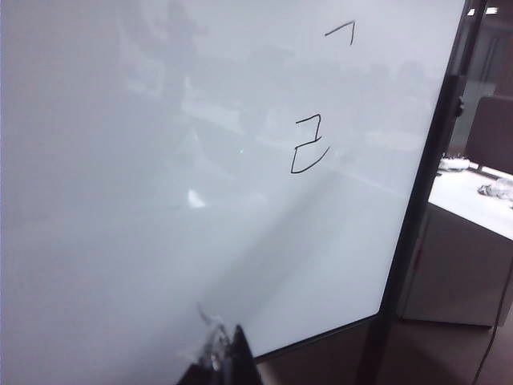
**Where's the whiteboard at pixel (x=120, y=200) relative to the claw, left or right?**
left

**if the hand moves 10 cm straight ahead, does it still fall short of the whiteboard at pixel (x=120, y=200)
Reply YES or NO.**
YES

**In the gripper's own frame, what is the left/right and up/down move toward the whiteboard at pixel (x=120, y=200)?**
left: 14.4 cm; down: 11.4 cm

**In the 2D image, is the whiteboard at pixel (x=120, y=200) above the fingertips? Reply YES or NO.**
YES

